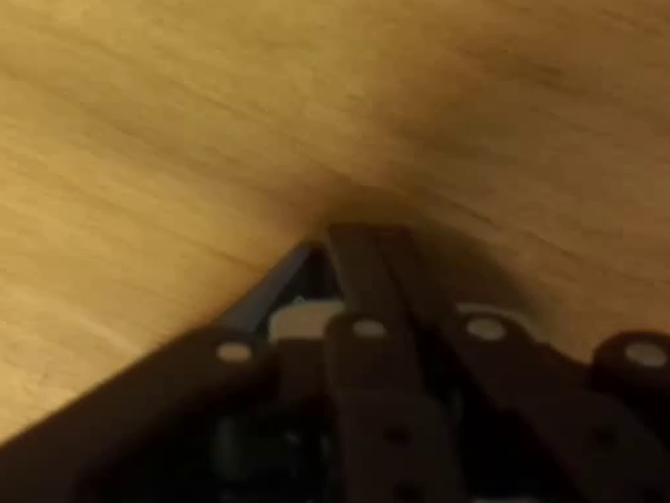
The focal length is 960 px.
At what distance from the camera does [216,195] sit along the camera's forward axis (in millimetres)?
188

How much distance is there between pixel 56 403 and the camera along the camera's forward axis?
0.218m

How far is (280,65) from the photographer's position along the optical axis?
6.86 inches

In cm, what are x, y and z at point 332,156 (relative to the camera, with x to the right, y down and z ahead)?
(-0.1, -1.8, 18.3)

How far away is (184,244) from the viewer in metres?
0.194

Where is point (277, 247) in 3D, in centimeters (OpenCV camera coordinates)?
(-1.2, -0.1, 19.3)

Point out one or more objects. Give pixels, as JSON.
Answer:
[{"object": "mouse", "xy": [267, 297]}]

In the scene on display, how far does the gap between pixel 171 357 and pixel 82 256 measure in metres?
0.086

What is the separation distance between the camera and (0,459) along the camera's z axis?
98 millimetres

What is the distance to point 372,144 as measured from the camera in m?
0.181

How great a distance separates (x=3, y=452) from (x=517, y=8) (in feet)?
0.372

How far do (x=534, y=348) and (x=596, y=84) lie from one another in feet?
0.205

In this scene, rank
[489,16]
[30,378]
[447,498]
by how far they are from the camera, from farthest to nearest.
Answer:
[30,378]
[489,16]
[447,498]

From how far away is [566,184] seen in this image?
183 millimetres

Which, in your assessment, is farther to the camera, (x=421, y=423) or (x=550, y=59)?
(x=550, y=59)

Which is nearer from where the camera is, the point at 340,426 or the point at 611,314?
the point at 340,426

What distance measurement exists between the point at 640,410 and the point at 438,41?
7.4 centimetres

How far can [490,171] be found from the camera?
7.19 inches
